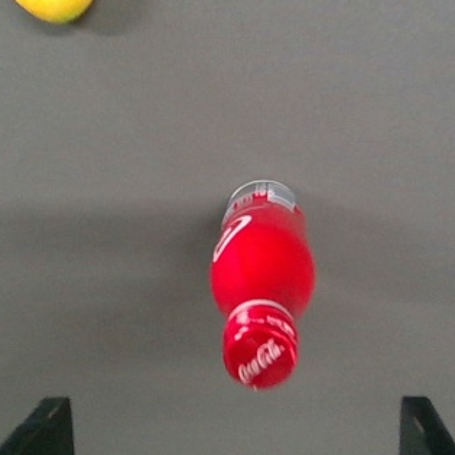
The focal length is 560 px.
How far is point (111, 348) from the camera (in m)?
0.391
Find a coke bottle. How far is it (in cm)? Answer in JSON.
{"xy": [263, 273], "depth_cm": 21.6}
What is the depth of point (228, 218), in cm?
30.7
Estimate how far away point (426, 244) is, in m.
0.373
